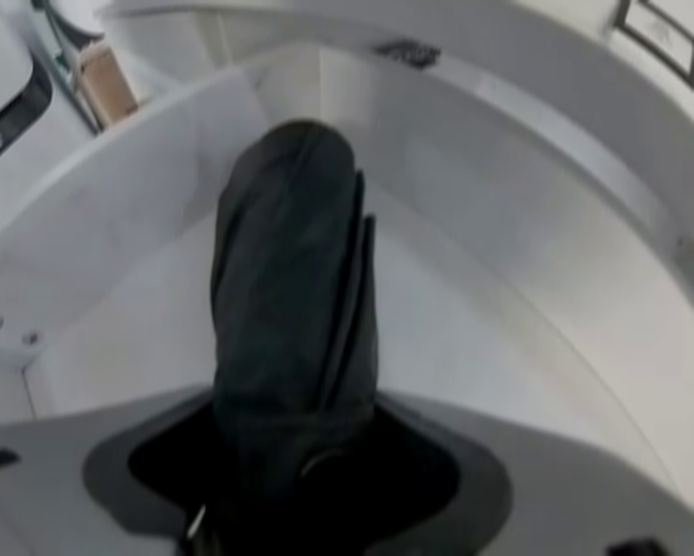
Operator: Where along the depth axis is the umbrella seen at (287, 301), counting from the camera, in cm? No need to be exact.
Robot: 8 cm
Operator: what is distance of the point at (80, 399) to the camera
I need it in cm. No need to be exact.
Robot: 10 cm
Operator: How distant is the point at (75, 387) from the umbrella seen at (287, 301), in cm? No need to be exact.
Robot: 15 cm
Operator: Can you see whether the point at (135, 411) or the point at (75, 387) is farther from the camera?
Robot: the point at (75, 387)
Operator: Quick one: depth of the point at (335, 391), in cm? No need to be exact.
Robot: 9 cm
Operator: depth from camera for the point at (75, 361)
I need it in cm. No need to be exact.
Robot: 10 cm
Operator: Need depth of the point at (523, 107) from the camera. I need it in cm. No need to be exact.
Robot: 30 cm
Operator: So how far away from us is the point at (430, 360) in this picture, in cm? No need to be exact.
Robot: 13 cm
